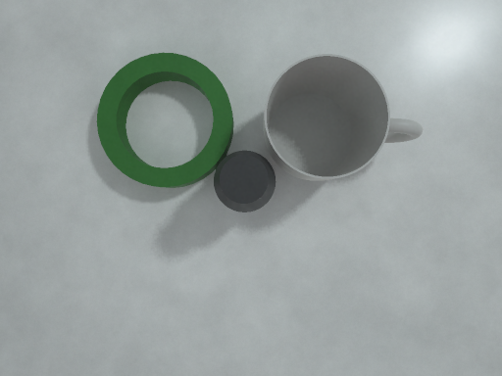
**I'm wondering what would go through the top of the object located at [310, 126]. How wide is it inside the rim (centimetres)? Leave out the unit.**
7.9

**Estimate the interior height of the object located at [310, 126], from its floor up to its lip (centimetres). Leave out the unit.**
7.3

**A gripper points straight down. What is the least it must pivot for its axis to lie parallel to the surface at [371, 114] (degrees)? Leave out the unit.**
2

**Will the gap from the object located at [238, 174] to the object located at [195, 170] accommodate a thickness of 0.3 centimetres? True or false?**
True

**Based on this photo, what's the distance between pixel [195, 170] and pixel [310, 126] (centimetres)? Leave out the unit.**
10.3

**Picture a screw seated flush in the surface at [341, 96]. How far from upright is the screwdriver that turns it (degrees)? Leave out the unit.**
84

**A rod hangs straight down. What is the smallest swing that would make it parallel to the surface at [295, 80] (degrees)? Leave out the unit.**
3

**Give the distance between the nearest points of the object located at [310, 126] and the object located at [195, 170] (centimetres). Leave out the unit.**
2.5

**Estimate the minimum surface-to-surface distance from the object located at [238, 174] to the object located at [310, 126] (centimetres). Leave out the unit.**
0.6

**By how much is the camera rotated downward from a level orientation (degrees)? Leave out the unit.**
88

